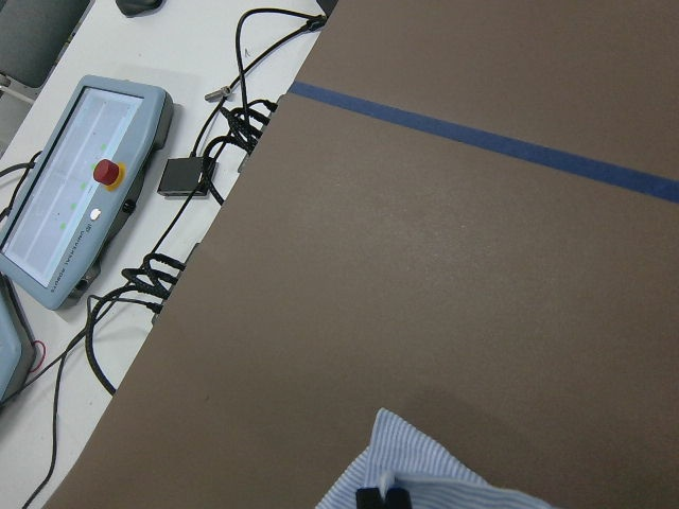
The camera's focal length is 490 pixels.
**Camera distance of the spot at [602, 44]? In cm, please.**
26.0 cm

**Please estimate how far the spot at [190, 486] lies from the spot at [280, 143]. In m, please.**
0.234 m

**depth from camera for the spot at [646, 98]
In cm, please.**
23.9 cm

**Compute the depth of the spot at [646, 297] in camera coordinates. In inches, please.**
8.3 in

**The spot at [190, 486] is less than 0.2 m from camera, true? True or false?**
false

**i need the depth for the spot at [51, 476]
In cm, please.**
52.1 cm

